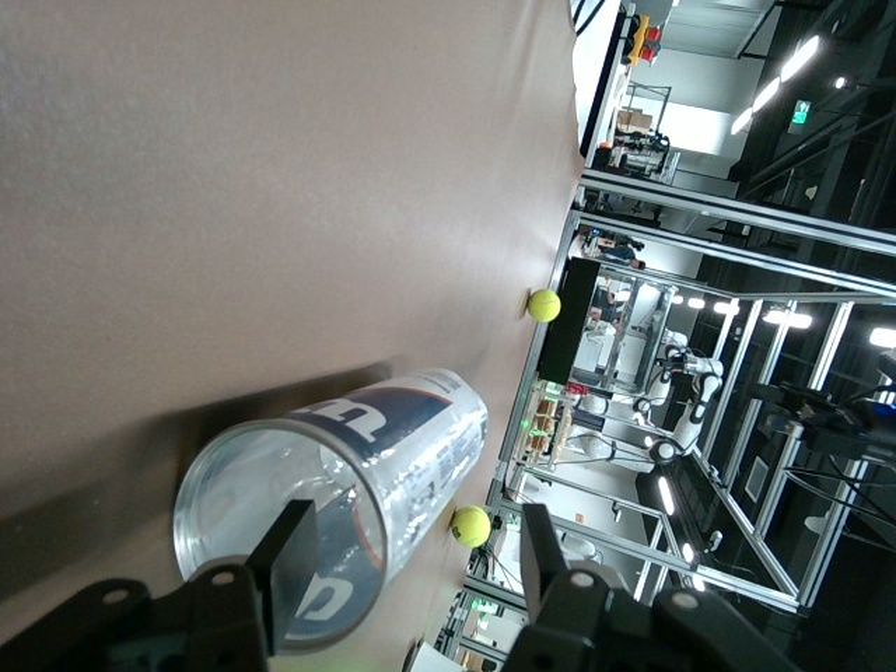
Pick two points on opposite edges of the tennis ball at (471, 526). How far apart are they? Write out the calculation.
Real size ≈ 7.2 cm
Edge pixels: (471, 506), (471, 548)
Apparent size = 548 - 506 = 42 px
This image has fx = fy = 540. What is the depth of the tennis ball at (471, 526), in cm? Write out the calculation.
Depth = focal length * real size / apparent size = 540 * 7.2 / 42 = 92.6 cm
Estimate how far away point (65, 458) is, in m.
0.129
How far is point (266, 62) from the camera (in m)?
0.159
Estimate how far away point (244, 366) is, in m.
0.192
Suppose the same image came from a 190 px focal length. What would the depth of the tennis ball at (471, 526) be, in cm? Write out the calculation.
Depth = focal length * real size / apparent size = 190 * 7.2 / 42 = 32.6 cm
